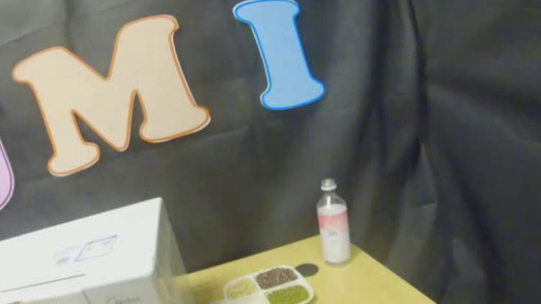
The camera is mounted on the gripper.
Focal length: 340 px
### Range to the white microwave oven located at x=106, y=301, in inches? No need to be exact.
The depth is 10 inches.

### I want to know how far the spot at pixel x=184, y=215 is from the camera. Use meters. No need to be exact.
0.69 meters.

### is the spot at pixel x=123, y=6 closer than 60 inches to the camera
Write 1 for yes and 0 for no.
1

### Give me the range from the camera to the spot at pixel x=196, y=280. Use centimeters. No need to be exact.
The spot at pixel x=196, y=280 sits about 67 centimeters away.

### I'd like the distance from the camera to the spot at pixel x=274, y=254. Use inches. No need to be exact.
The camera is 29 inches from the spot at pixel x=274, y=254.

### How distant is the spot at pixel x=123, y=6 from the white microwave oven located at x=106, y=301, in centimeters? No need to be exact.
Best guess: 66 centimeters.

